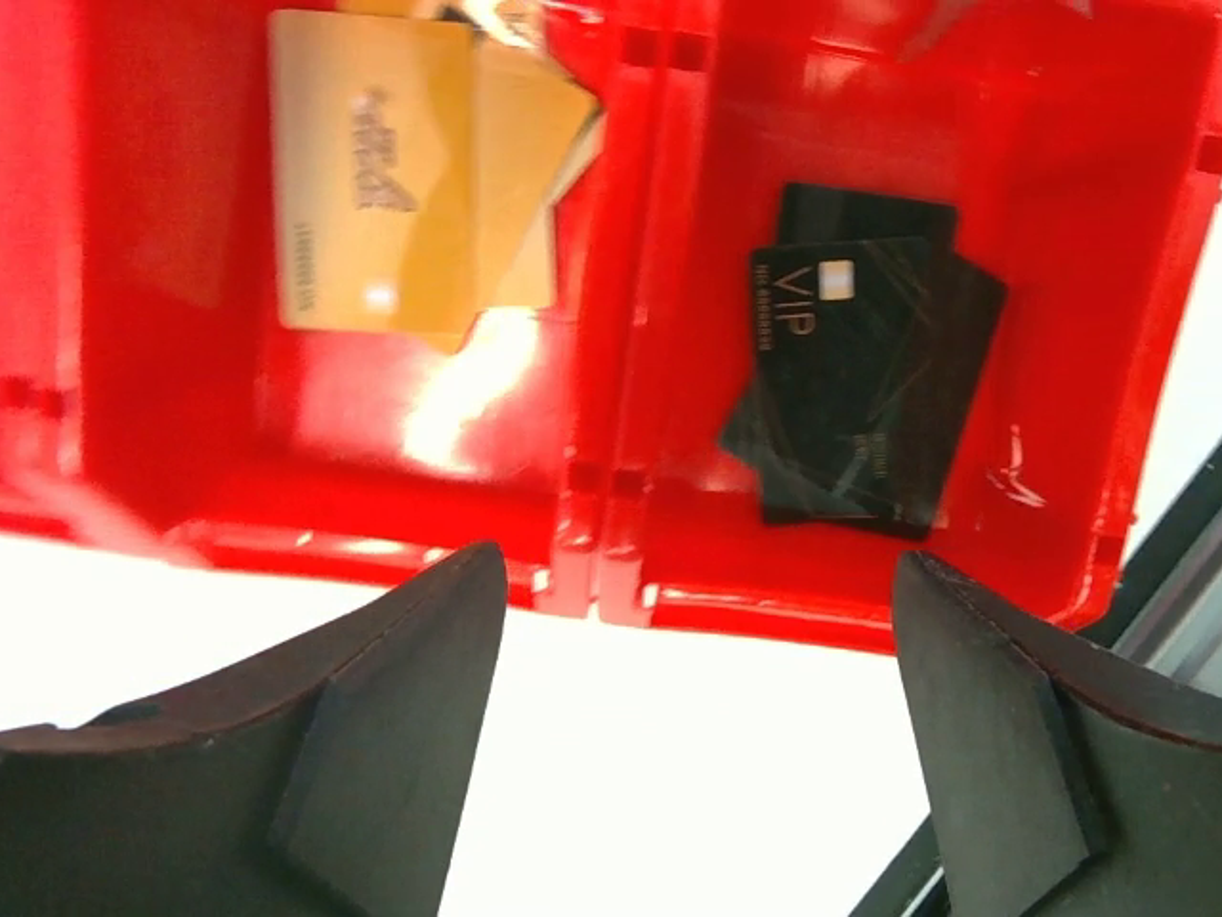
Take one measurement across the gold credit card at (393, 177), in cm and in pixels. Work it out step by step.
Real size ≈ 5.6 cm
Endpoints: (275, 179), (475, 177)
Apparent size = √((475 − 275)² + (179 − 177)²) = 200 px
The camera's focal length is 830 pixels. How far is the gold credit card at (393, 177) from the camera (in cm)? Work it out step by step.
Distance from the camera = focal length × real size ÷ apparent size = 830 × 5.6 ÷ 200 = 23.2 cm
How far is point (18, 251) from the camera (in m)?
0.165
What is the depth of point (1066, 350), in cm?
21.2
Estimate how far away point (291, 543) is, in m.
0.219
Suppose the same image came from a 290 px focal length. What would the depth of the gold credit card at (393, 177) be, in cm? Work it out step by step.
Distance from the camera = focal length × real size ÷ apparent size = 290 × 5.6 ÷ 200 = 8.1 cm
